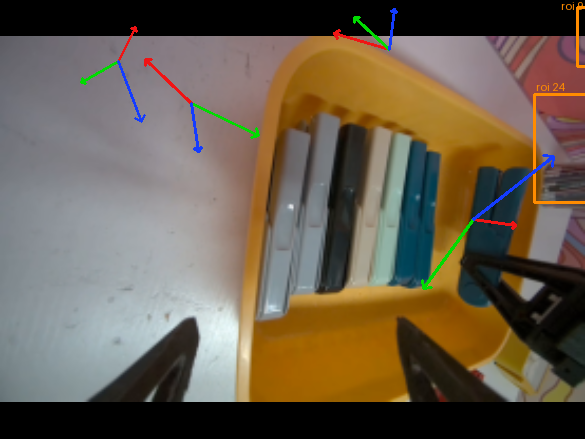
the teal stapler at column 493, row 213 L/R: Right
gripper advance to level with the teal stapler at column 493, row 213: 5.2 inches
